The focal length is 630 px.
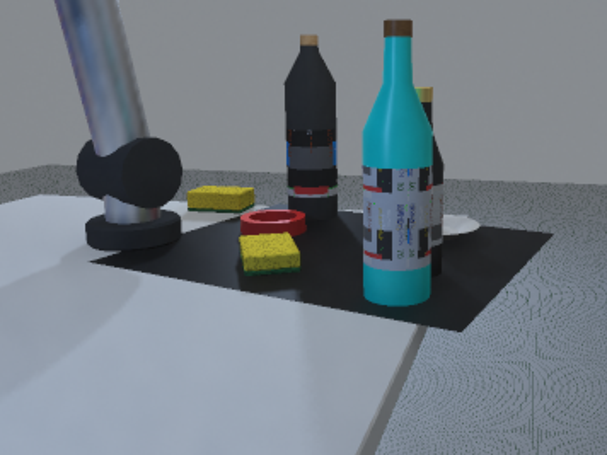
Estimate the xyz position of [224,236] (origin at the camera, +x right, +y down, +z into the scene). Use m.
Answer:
(-0.121, 0.013, 1.004)

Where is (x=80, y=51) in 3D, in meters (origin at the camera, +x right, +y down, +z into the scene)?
(-0.293, -0.234, 0.872)

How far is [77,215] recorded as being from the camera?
1185 mm

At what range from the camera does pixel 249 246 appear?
33.11 inches

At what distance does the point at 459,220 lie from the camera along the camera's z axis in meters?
1.003

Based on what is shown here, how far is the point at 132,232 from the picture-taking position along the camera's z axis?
3.035ft

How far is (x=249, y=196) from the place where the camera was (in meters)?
1.196

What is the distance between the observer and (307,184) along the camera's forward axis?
1.078m

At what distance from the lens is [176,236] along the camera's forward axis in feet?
3.195

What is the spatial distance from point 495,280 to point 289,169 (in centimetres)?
46.4

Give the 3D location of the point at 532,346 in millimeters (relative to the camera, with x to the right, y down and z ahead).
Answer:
(764, 399, 2037)

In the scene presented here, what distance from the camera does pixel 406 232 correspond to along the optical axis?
65.9 cm

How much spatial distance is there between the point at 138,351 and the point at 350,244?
0.407 meters

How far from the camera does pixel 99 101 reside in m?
0.894
